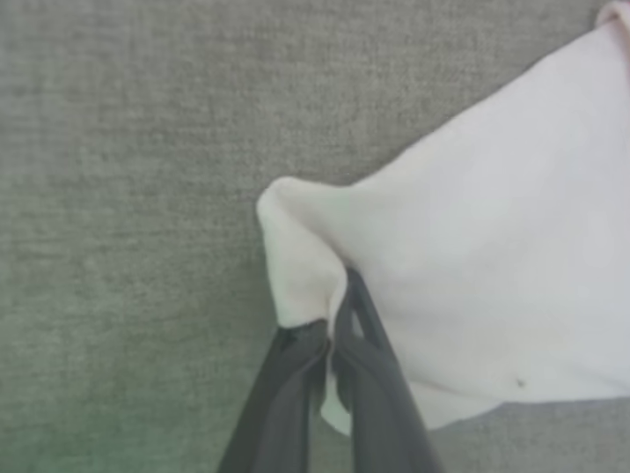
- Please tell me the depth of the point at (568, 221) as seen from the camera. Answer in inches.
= 4
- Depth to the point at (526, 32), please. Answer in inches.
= 4
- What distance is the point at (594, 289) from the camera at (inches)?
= 4
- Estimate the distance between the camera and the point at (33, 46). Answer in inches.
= 3
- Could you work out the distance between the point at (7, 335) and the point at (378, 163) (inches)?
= 3
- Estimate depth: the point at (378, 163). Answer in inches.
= 4
